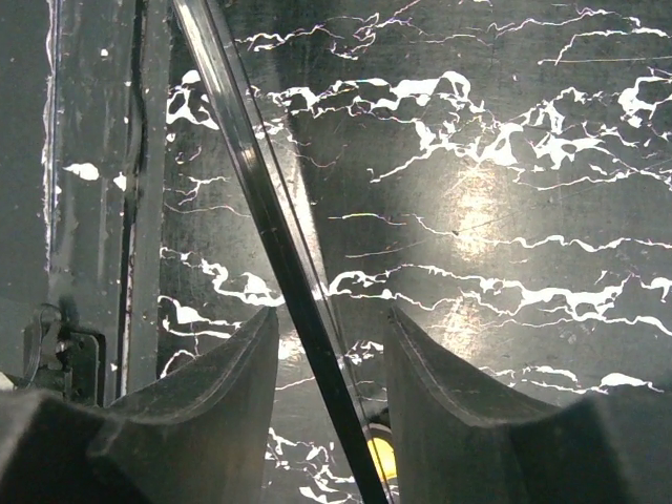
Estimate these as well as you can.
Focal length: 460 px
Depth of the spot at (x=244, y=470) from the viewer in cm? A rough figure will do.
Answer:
It's roughly 9 cm from the lens.
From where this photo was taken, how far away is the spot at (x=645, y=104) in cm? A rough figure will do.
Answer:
Estimated at 28 cm.
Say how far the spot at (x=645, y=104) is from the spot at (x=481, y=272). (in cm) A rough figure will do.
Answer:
roughly 15 cm
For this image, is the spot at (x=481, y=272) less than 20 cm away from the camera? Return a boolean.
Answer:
False
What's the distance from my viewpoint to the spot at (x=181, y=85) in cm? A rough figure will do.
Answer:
That's 33 cm.
